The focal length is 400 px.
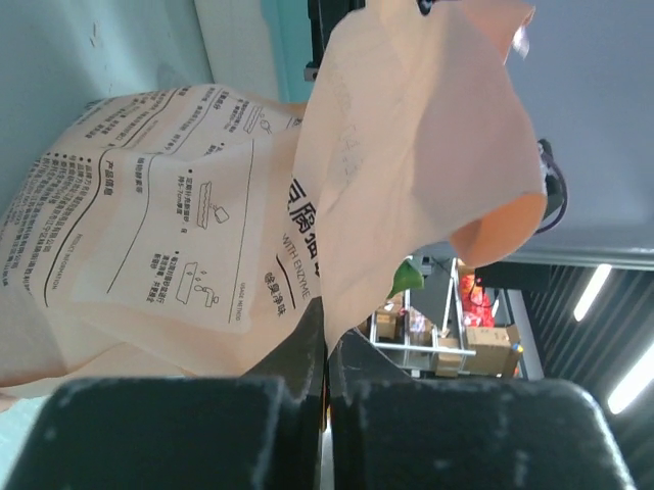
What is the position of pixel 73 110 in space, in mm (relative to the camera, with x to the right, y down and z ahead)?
(-166, -88, 254)

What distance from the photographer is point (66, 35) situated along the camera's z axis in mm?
246

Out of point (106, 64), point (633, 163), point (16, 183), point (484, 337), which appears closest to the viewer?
point (16, 183)

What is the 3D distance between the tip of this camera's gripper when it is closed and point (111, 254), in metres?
0.110

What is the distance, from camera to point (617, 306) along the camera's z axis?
2938 mm

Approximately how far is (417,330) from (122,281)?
3.791 metres

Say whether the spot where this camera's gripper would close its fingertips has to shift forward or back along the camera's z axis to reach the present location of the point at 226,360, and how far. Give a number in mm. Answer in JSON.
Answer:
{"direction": "forward", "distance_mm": 30}

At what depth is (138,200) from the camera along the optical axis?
0.663 feet

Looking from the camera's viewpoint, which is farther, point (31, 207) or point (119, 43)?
point (119, 43)

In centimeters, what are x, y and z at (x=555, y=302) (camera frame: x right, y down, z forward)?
(203.9, 49.4, 359.4)

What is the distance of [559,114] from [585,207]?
19.7 cm

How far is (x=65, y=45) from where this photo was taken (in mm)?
245

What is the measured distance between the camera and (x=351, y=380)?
7.3cm

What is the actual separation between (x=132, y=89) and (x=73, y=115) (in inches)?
2.72

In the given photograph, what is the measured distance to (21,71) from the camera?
218 mm

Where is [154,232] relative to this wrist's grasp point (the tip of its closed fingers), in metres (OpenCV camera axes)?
(-0.085, -0.026, 0.048)

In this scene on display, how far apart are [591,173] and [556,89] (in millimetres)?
174

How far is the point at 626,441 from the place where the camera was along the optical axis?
2.890 meters

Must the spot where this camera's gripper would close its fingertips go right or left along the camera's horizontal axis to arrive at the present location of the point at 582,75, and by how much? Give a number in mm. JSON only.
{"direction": "right", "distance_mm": 413}

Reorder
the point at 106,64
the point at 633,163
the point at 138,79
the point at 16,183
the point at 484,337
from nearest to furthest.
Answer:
the point at 16,183 < the point at 106,64 < the point at 138,79 < the point at 633,163 < the point at 484,337

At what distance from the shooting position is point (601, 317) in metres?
3.093

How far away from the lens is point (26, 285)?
0.580ft

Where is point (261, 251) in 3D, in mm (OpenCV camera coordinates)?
(-34, 2, 196)

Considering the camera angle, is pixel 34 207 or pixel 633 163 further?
pixel 633 163

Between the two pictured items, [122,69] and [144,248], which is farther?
[122,69]

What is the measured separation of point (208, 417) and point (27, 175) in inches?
10.17
